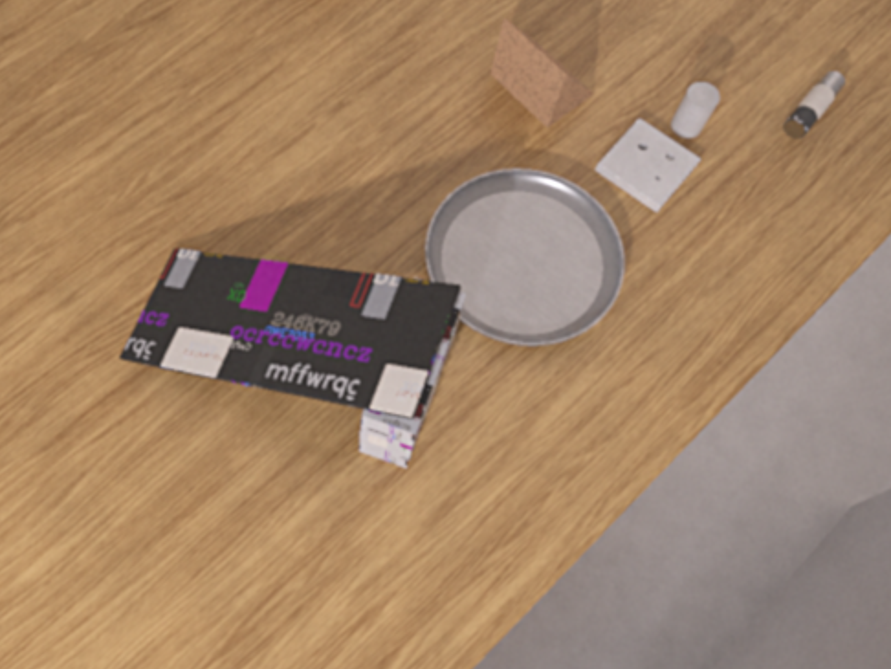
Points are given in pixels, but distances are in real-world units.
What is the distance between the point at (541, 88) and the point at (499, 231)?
13.2cm
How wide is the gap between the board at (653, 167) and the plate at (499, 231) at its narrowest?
3.5cm
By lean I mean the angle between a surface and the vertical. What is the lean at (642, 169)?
90 degrees
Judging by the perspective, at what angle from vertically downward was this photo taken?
25 degrees
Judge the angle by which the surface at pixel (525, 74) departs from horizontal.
90 degrees
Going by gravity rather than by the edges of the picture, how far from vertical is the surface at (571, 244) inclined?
90 degrees
